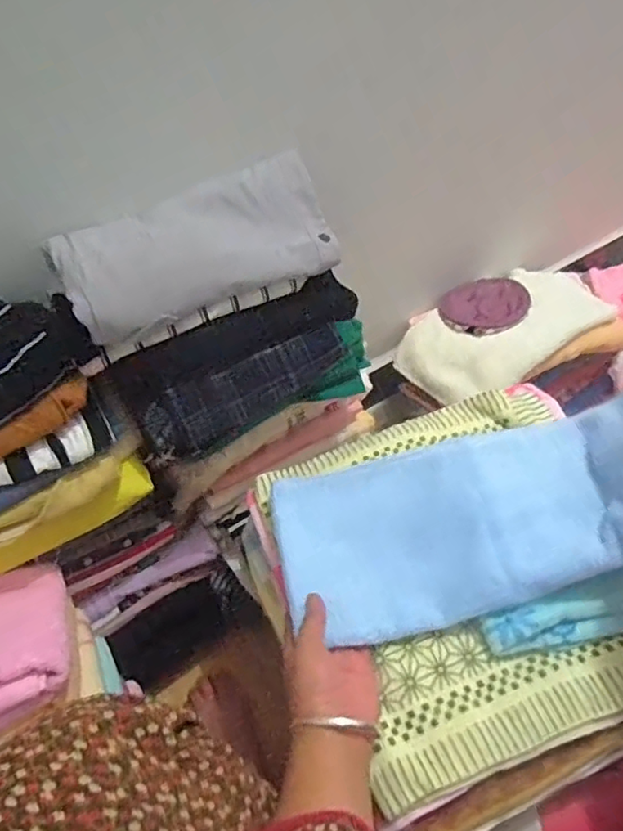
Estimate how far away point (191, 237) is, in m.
0.52
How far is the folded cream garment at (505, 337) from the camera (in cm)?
94.5
